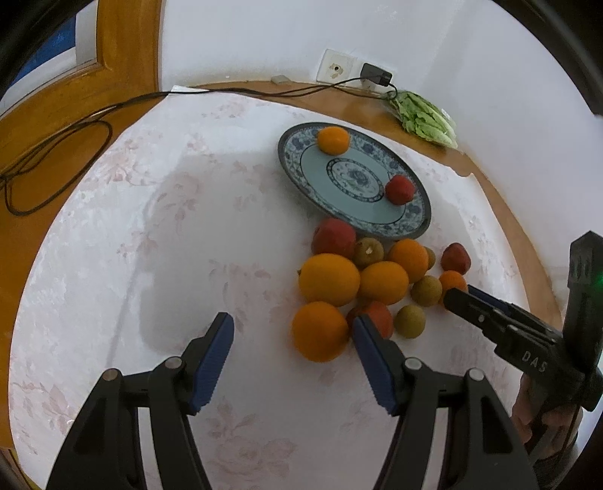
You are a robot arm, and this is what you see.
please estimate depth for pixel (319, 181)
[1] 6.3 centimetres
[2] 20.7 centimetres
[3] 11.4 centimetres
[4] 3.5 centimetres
[2] 20.7 centimetres
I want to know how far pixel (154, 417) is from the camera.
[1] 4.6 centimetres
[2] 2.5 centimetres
[1] 4.6 centimetres
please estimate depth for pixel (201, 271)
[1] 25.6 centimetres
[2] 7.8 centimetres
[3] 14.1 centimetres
[3] 14.1 centimetres
